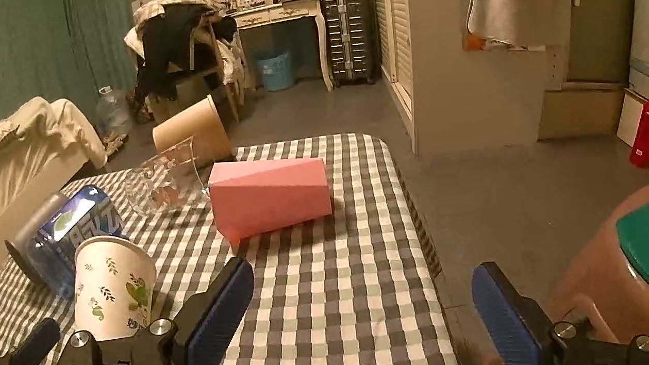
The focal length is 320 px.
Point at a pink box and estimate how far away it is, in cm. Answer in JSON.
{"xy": [256, 196], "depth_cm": 23.9}
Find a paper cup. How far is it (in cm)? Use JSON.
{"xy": [116, 276], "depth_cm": 15.5}
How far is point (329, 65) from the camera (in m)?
2.247
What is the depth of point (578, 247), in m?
0.842
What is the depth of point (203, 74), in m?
1.669
